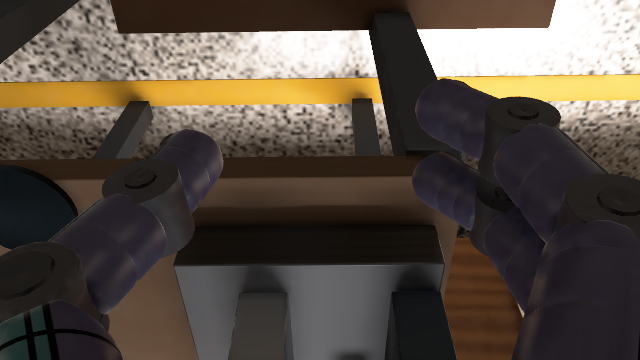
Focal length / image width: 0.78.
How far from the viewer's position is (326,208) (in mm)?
409

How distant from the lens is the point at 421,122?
87 millimetres

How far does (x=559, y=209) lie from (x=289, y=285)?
351 mm

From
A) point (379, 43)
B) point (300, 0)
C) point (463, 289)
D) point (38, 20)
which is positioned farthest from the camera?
point (463, 289)

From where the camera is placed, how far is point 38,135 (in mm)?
1330

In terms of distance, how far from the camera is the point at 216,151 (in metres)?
0.092

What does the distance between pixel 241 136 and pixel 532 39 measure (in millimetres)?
751

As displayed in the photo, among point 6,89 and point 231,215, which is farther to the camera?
point 6,89

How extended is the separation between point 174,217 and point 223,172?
321mm

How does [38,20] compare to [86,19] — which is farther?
[86,19]

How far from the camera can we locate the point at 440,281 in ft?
1.296

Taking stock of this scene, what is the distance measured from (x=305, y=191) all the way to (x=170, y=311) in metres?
0.200

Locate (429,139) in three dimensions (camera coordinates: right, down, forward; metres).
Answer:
(0.092, -0.034, 0.422)

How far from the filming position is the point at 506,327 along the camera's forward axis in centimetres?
102.8

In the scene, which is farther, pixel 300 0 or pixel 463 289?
pixel 463 289

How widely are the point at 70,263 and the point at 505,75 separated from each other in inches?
50.47

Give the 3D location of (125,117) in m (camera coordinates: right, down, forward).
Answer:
(-0.463, -0.149, 1.196)

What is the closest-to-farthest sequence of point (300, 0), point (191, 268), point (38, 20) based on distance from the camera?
point (191, 268) < point (300, 0) < point (38, 20)

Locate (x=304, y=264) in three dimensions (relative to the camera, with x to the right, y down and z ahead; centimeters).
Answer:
(-1.2, 6.5, 38.5)

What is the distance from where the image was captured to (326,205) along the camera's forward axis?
40.8cm

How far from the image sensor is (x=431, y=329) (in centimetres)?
37.1

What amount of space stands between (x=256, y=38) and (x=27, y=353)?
3.855ft

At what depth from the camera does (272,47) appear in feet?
3.880
